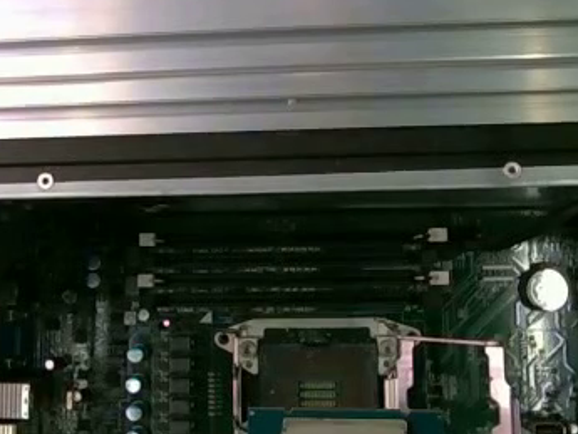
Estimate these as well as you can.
| farther from camera (the cpu cover seen at (468,411) vs pixel (91,52)) | Pixel (91,52) |
| Euclidean pixel (424,346)–the cpu cover seen at (468,411) | 4 cm |
| pixel (543,133) depth value | 19 cm |
| distance camera to pixel (148,302) | 34 cm |
| Euclidean distance pixel (91,52) to pixel (148,302) | 15 cm |
| pixel (376,386) camera distance | 33 cm |
| pixel (168,129) distance from viewpoint | 37 cm |
